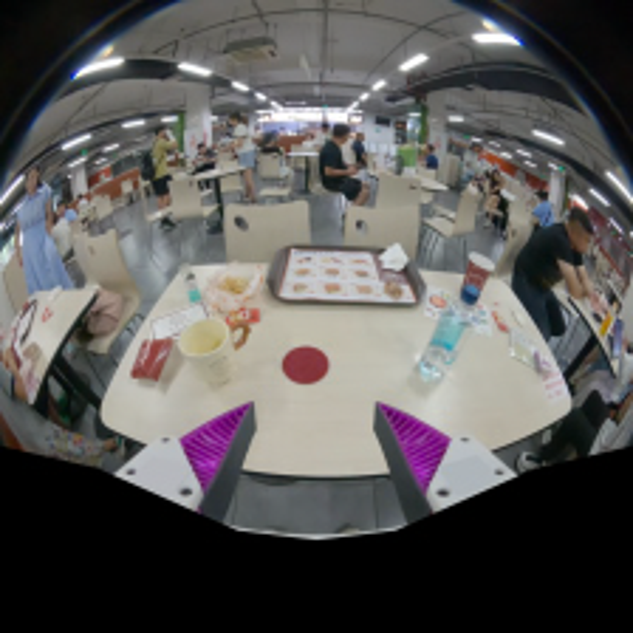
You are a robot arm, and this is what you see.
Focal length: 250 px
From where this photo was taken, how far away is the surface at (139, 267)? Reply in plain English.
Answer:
Close to 2235 mm.
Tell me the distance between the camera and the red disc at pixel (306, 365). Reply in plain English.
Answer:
The camera is 472 mm from the red disc at pixel (306, 365).
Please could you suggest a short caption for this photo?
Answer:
Gripper over a messy table in a busy food court
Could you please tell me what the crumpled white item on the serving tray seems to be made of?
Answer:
It seems to be made of paper, like a used napkin.
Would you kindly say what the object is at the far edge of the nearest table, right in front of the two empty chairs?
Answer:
A serving tray with a printed paper liner
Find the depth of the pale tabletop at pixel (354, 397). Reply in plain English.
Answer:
The depth is 424 mm.
